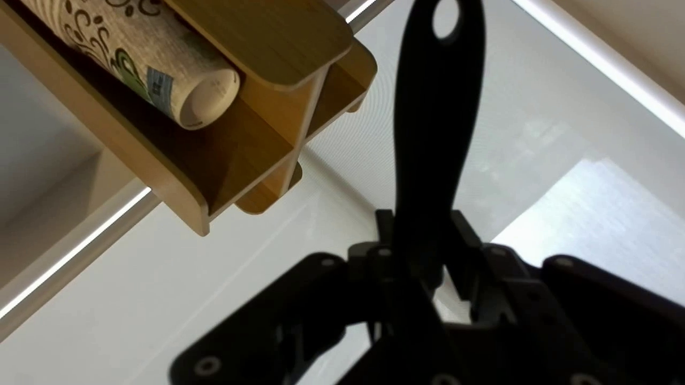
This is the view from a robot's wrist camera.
How far off is the handle at (x=436, y=107) from whoever took this picture (meters)? Roughly is fine. Answer: I'd say 0.12 meters.
Can you tell if the point at (x=297, y=140) is closer to the camera than the point at (x=353, y=229)? Answer: yes
Please report the distance between the lens and the point at (x=36, y=284). Give it in meters. Roughly is fine. Answer: 0.86 meters from the camera.
What depth would a depth sensor at the camera report for the point at (x=584, y=32) (meters)? Roughly is fine. Answer: About 0.77 meters.
distance from camera to the point at (x=598, y=137) (meters)? Roughly is fine. Answer: About 0.82 meters from the camera.
Tell me the distance from the camera to the point at (x=15, y=277). Give it in meters. Roughly is fine. Answer: Maybe 0.79 meters.
